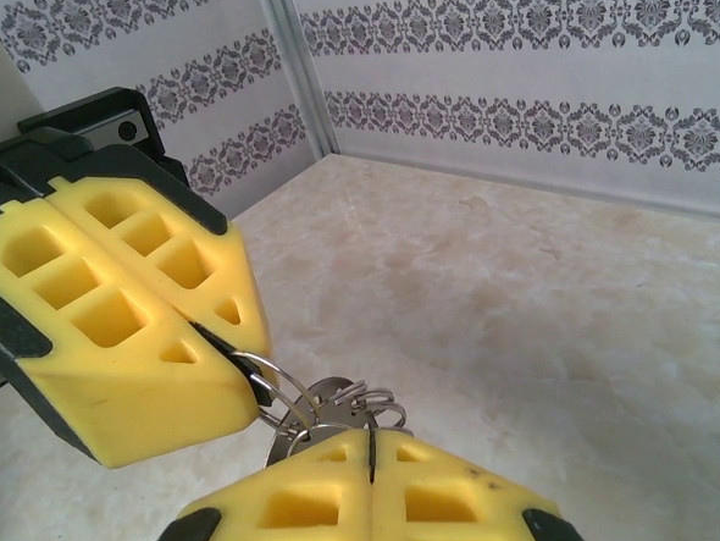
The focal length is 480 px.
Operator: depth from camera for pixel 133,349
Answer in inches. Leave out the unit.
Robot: 3.5
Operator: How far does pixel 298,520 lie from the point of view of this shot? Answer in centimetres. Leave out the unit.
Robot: 7.4
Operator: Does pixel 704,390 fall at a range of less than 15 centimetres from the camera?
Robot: nope
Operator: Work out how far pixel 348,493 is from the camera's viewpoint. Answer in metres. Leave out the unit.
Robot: 0.068
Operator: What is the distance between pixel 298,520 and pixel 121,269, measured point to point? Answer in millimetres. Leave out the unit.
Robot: 61
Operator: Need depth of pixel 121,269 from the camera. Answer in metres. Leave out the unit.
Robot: 0.099
